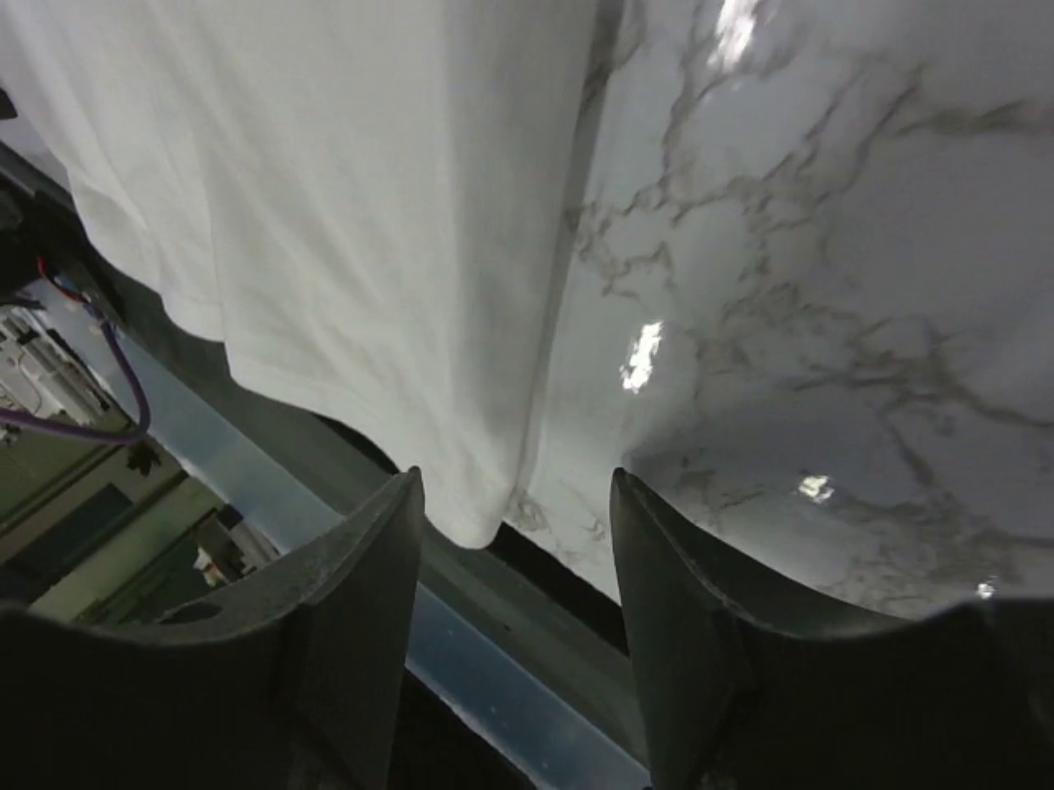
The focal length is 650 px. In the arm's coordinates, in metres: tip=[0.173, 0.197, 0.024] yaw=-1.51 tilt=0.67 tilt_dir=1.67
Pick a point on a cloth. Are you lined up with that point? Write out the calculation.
Cloth: at (326, 176)
Going straight down, the gripper lands at: (562, 435)
Offset right in the picture: about -0.062 m
Offset up in the picture: about 0.050 m
Picture right, in the arm's axes = (cos(yaw), sin(yaw)) = (cos(-1.51), sin(-1.51)) = (0.061, -0.998)
Picture up, in the arm's axes = (-sin(yaw), cos(yaw)) = (0.998, 0.061)
Move = offset right * picture right + offset up * picture up = -0.062 * (0.061, -0.998) + 0.050 * (0.998, 0.061) = (0.046, 0.065) m
Goal = tip + move = (0.173, 0.197) + (0.046, 0.065) = (0.219, 0.262) m
Distance to move = sqrt(0.046^2 + 0.065^2) = 0.080 m
Lined up (within 0.02 m)? 0.080 >= 0.02, so no
